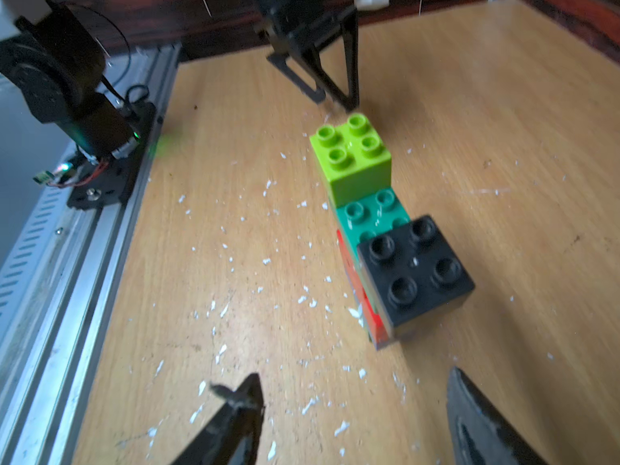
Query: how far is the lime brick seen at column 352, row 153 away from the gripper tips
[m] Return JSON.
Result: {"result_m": 0.090}
